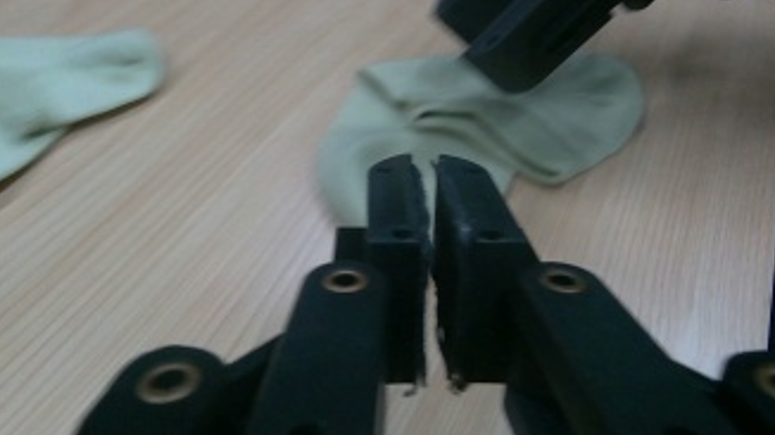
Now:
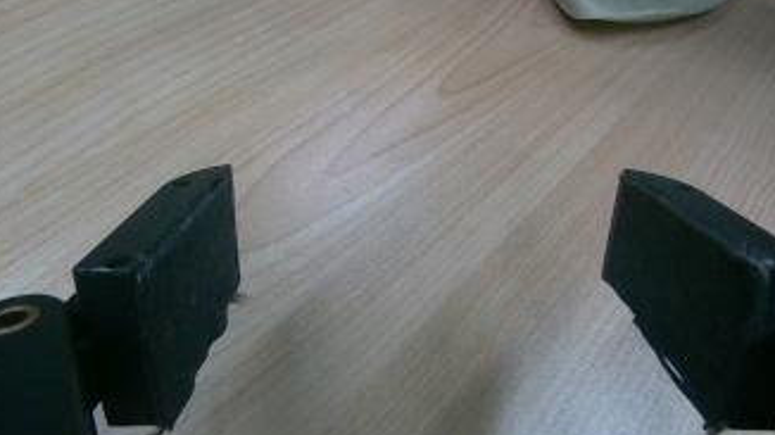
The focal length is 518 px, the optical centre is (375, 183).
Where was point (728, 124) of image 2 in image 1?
hidden
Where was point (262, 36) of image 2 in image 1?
[48, 347]
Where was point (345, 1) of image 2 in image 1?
[146, 258]
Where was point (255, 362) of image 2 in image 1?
out of view
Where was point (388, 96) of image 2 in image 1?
hidden
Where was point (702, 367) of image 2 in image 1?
on the gripper
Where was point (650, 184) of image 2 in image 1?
on the gripper
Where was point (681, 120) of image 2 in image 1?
hidden
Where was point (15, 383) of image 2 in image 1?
on the gripper
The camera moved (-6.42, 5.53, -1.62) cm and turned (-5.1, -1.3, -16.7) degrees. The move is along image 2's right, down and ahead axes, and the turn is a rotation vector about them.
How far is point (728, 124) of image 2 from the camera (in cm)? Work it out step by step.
Match in image 1: hidden, so can't triangulate
Depth ≈ 17.9 cm
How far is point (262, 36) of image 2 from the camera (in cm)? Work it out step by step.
Match in image 1: (48, 347)
Lens distortion: small
With the camera's turn undone = (48, 347) rotated by (5.1, 1.3, 16.7) degrees = (43, 201)
Parallax in x = 43 - 262 = -219 px
Pixels from centre = 43 - 375 = -332 px
Depth = (focal length * move right - pixels from centre * move ahead) / parallax = (518 * (-6.42) - (-332) * (-1.62)) / (-219) = (-3325.56 - 537.84) / (-219) = -3863.4 / (-219) = 17.6 cm
